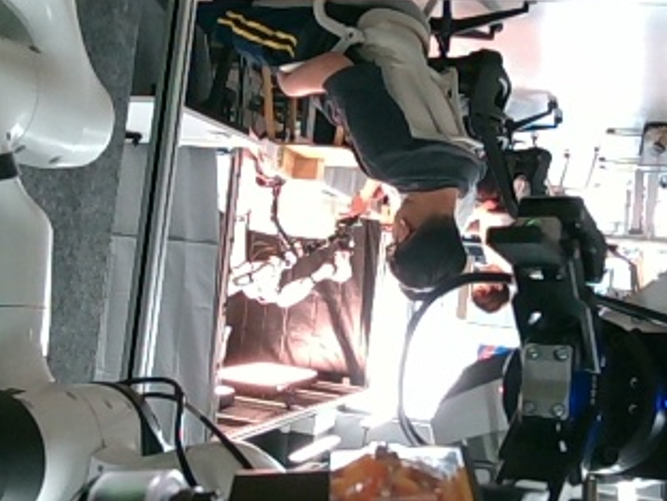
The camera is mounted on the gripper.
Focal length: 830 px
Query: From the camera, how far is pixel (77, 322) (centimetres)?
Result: About 145.7 centimetres.
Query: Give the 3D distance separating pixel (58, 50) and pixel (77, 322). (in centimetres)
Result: About 77.0 centimetres.
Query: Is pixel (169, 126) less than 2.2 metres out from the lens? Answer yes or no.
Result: Yes.
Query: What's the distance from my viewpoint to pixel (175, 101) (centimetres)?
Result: About 148.0 centimetres.
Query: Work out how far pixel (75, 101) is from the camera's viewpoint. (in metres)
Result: About 0.789 metres.
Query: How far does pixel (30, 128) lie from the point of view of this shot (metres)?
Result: About 0.741 metres.
